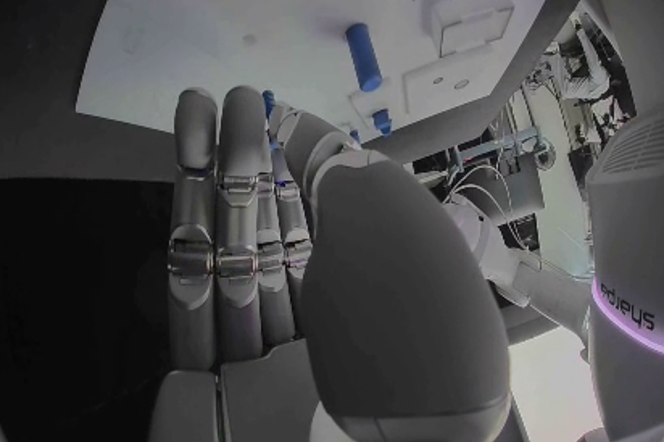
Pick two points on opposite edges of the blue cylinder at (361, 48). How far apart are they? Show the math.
Real size ≈ 4.2 cm
Endpoints: (355, 24), (373, 91)
Size in pixels = √((373 - 355)² + (91 - 24)²) = 69 px
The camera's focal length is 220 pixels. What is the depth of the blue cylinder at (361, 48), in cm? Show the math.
Depth = focal length · real size / size in pixels = 220 · 4.2 / 69 = 13.4 cm
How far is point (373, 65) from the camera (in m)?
0.126
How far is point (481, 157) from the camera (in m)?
1.349
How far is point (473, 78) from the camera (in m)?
0.237
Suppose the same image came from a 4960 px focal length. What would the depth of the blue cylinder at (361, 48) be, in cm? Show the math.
Depth = focal length · real size / size in pixels = 4960 · 4.2 / 69 = 301.9 cm
